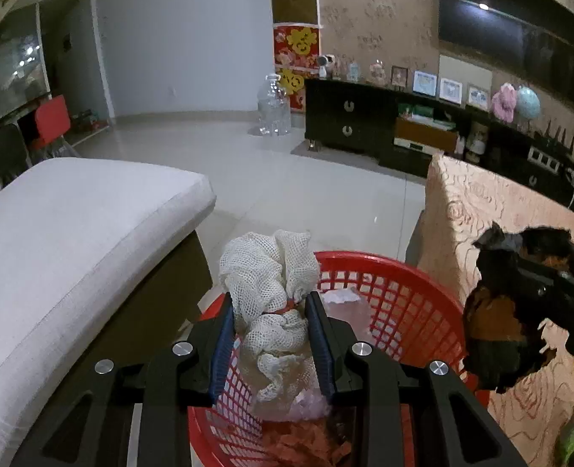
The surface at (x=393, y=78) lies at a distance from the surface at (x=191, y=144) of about 4.6 feet.
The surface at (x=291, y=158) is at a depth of 4.8 feet.
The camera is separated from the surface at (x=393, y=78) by 3.7 feet.
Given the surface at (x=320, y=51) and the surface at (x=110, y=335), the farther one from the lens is the surface at (x=320, y=51).
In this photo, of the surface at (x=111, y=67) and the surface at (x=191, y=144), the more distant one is the surface at (x=111, y=67).
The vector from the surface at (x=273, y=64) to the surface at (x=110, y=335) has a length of 6.5 feet.
